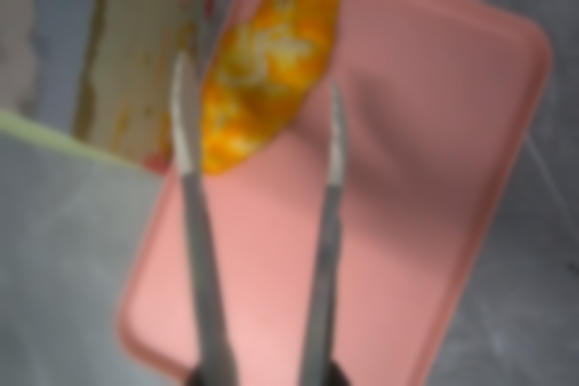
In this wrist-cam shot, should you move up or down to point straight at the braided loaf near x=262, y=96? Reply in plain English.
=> In the camera picture, the vertical way to aim at the braided loaf near x=262, y=96 is up.
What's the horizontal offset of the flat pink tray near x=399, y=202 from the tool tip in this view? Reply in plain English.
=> Taken left-right from the claw, the flat pink tray near x=399, y=202 is located 0.120 m right.
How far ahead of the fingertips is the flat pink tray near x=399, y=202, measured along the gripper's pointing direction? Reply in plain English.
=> In the pointing direction, the distance still to close between the jaws and the flat pink tray near x=399, y=202 is 0.152 m.
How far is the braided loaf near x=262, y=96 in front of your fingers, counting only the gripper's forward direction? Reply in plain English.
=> Only counting the approach direction, the braided loaf near x=262, y=96 is forward of the fingertip plane by 0.164 m.
